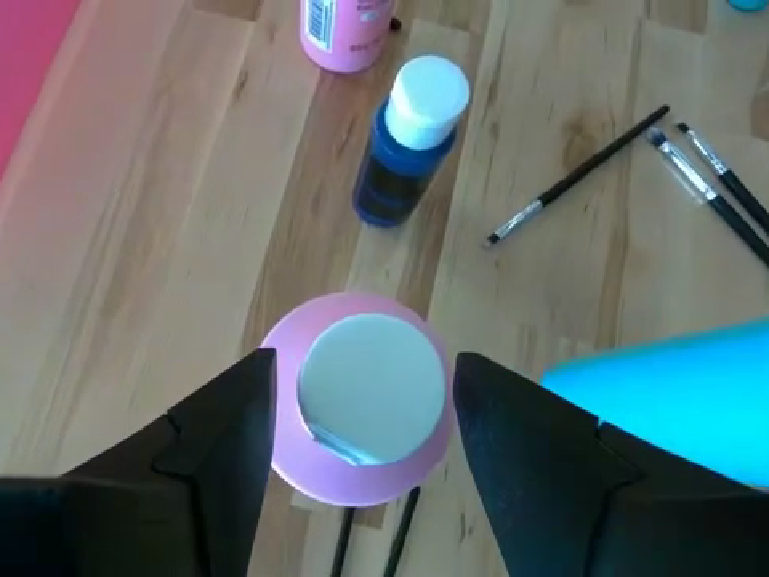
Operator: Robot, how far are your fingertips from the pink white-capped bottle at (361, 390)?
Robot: Looks like 17 millimetres.
